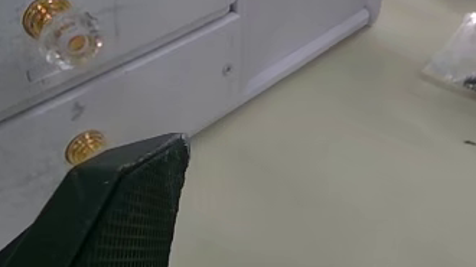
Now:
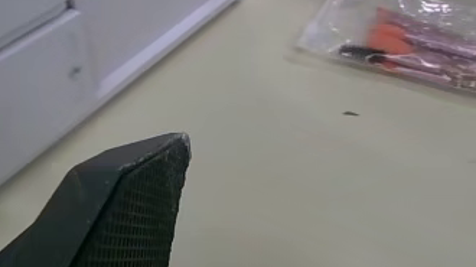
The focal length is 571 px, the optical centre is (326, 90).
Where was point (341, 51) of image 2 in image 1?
[466, 82]
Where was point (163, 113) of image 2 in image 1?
[294, 119]
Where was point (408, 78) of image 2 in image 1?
out of view
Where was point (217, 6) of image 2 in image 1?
[351, 27]
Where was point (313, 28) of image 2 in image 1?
[440, 57]
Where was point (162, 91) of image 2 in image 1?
[294, 99]
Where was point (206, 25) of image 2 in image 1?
[339, 44]
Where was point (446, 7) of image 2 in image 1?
out of view
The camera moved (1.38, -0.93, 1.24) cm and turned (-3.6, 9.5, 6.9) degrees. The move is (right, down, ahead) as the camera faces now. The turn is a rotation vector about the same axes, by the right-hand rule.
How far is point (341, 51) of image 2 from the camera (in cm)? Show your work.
Match in image 1: (466, 82)
Lens distortion: small
Corrected for the turn = (466, 82) rotated by (3.6, -9.5, -6.9) degrees = (365, 36)
Shift in x = 365 - 341 = 24 px
Pixels from centre = 365 - 326 = 39 px
Depth = (focal length * move right - pixels from centre * move ahead) / shift = (571 * 1.38 - 39 * 1.24) / 24 = (787.98 - 48.36) / 24 = 739.62 / 24 = 30.8 cm
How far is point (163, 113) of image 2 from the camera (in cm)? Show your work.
Match in image 1: (294, 119)
Lens distortion: small
Corrected for the turn = (294, 119) rotated by (3.6, -9.5, -6.9) degrees = (199, 93)
Shift in x = 199 - 163 = 36 px
Pixels from centre = 199 - 326 = -127 px
Depth = (focal length * move right - pixels from centre * move ahead) / shift = (571 * 1.38 - (-127) * 1.24) / 36 = (787.98 - (-157.48)) / 36 = 945.46 / 36 = 26.3 cm
